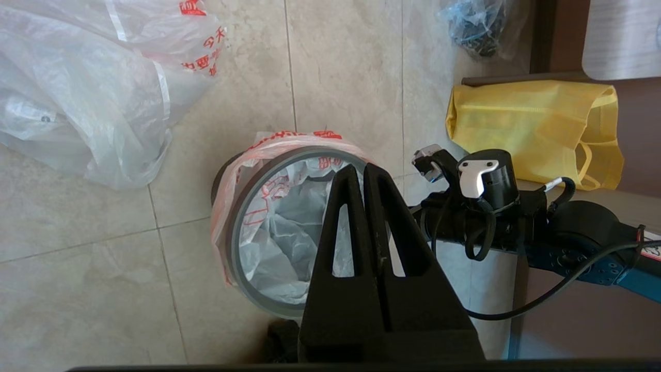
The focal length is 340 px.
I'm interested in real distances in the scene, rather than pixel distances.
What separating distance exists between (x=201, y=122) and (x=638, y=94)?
1.03m

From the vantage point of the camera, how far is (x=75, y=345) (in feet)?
2.04

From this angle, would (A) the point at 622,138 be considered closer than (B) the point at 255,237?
No

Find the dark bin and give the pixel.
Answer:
(221,178)

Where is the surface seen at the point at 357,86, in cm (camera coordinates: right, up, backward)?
(6.5, 24.4, -78.9)

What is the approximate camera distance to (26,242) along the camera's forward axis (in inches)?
21.95

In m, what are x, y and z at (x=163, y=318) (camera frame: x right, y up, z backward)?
(-0.344, -0.267, -0.687)

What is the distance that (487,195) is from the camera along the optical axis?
1.140 ft

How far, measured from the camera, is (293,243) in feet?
1.99

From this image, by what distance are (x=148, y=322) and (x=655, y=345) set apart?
1334 millimetres

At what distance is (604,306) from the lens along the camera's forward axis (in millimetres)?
1030

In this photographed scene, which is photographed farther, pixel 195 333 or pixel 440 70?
pixel 440 70

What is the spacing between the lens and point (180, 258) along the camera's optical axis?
26.78 inches

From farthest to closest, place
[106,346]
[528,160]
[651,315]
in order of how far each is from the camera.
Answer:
1. [651,315]
2. [528,160]
3. [106,346]

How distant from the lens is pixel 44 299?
0.59 m

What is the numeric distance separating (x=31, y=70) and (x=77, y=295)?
1.323ft

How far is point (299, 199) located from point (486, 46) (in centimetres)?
68.1

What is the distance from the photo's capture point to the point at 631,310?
97.1 cm
